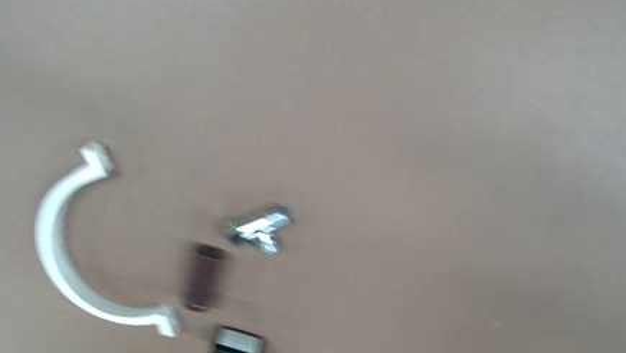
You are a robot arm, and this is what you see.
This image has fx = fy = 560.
Euclidean the white curved clamp at column 51, row 232–the dark stubby cylinder at column 205, row 277 ... 6.0 inches
the dark stubby cylinder at column 205, row 277 len ... 2.7 inches
